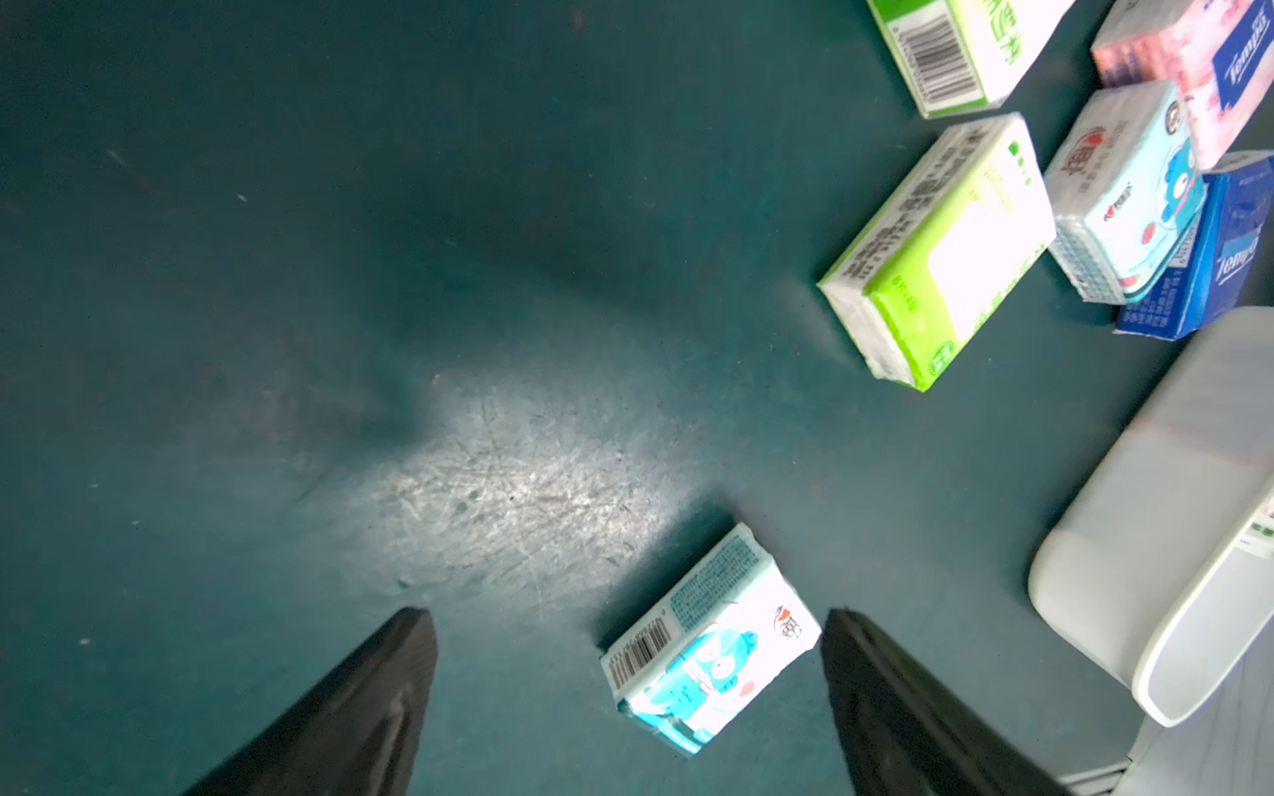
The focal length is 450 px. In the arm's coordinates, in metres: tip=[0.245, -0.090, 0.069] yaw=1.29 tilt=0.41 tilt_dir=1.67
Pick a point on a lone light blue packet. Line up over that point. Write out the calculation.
Lone light blue packet: at (708, 639)
Going straight down, the gripper lands at: (565, 496)
Error right in the image ≈ 0.042 m
Error up in the image ≈ -0.049 m
Image right, in the arm's axes = (cos(yaw), sin(yaw)) = (cos(1.29), sin(1.29)) = (0.277, 0.961)
Image up, in the arm's axes = (-sin(yaw), cos(yaw)) = (-0.961, 0.277)
Move = error right × image right + error up × image up = 0.042 × (0.277, 0.961) + (-0.049) × (-0.961, 0.277) = (0.059, 0.027) m
New position = tip + move = (0.245, -0.090) + (0.059, 0.027) = (0.304, -0.063) m
Distance to move = √(0.059² + 0.027²) = 0.065 m
Lined up before moving (within 0.02 m)? 0.065 ≥ 0.02, so no
